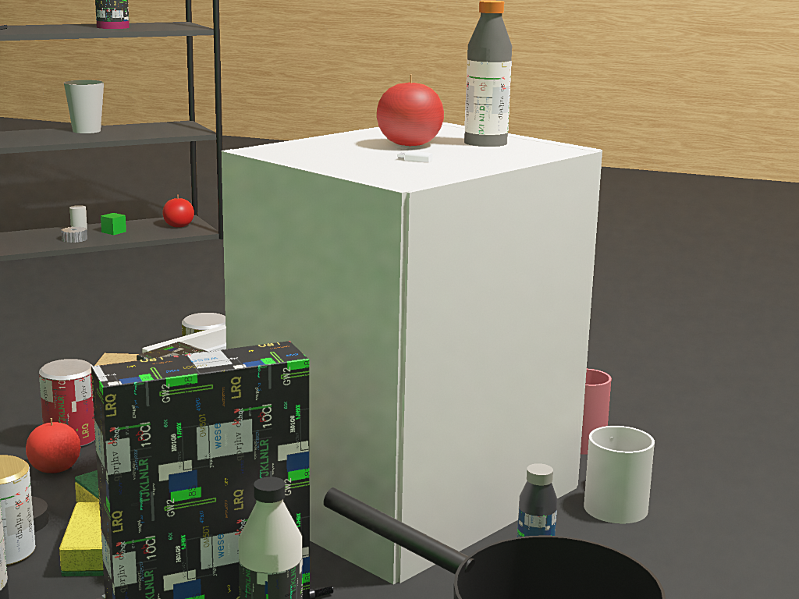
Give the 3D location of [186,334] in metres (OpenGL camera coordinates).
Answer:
(-0.329, -0.054, -1.873)

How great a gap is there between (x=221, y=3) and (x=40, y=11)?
0.682 metres

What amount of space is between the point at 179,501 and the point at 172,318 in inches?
42.74

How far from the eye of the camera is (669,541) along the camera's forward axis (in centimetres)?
147.5

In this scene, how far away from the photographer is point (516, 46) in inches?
143.53

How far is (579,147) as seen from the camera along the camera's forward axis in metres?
1.487

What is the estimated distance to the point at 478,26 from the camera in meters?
1.455

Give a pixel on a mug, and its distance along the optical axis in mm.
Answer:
(619, 474), 1496 mm

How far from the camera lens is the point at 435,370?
1.330 m

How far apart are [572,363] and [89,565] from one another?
0.631 meters

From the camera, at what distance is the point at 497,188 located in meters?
1.337

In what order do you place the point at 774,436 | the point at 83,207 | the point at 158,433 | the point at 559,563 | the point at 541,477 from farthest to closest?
the point at 83,207, the point at 774,436, the point at 541,477, the point at 559,563, the point at 158,433

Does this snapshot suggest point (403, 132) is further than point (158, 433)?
Yes

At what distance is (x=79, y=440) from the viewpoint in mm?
1687

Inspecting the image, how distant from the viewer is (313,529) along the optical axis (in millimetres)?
1450

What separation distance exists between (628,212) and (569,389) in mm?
1644

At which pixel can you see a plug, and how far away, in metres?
[416,156], 1.381 metres

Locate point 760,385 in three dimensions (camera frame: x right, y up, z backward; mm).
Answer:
(588, -141, -1974)
